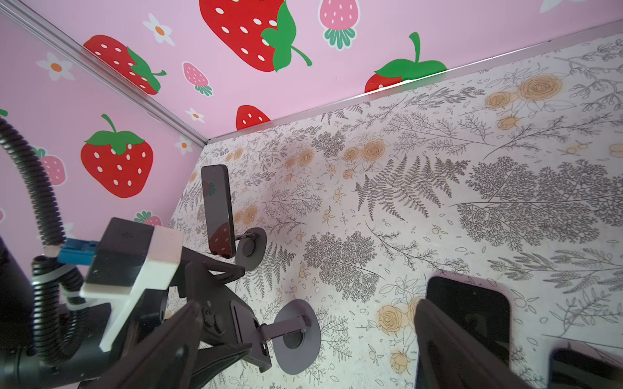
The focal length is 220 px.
**Question:** What forward advance puts the fingertips level with the grey phone stand @ x=296, y=336? Use centimetres.
**Answer:** 13.1

**Question:** Need the vertical delta between the gripper's pointing axis and the grey phone stand @ x=296, y=336 in gripper coordinates. Use centimetres.
**Answer:** 22.7 down

**Question:** Tell me which way, left or right, the TCP should go for the grey phone stand @ x=296, y=336.
**Answer:** left

